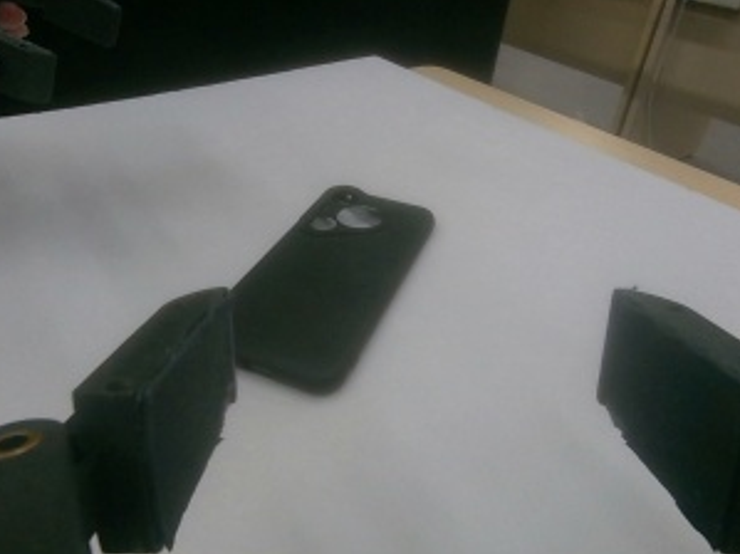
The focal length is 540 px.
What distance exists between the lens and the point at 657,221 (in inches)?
14.72

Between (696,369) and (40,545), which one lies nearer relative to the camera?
(40,545)

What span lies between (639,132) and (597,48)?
30.4 centimetres

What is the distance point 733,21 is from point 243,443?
176.2cm

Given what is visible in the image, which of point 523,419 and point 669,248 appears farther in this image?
point 669,248

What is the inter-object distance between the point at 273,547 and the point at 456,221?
240 millimetres

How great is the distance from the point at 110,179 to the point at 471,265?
0.265m

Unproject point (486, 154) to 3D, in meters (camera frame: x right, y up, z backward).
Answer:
(0.096, 0.101, -0.447)

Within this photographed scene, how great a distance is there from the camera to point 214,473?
20.7 centimetres

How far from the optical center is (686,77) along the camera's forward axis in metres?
1.580

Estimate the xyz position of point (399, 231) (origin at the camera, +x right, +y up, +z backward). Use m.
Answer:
(0.018, 0.028, -0.331)

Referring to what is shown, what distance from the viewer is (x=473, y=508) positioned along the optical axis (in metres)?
0.201

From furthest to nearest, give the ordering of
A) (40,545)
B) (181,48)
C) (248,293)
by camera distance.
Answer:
(181,48)
(248,293)
(40,545)

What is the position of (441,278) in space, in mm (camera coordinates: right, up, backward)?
(42, -1, -313)

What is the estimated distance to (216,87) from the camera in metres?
0.539

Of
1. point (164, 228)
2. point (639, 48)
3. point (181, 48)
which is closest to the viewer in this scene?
point (164, 228)

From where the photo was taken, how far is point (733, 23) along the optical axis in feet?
4.721

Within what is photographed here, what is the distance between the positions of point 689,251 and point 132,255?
34.8 cm

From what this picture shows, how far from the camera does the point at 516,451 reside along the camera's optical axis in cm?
22.1

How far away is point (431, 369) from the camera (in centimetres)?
25.6

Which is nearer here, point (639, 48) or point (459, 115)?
point (459, 115)

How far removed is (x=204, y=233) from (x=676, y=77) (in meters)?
1.724

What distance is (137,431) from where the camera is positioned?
0.064m
